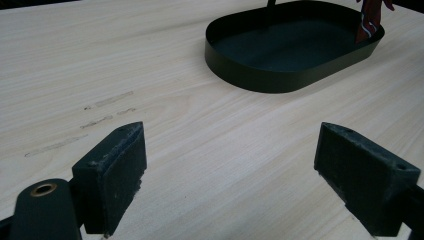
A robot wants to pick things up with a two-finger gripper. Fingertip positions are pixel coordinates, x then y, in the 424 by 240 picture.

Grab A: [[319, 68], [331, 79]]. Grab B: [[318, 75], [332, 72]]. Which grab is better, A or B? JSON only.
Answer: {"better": "A", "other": "too_narrow"}

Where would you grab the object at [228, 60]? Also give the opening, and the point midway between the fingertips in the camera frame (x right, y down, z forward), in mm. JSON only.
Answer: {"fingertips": [[301, 66], [324, 95]], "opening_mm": 57, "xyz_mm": [123, -50, 265]}

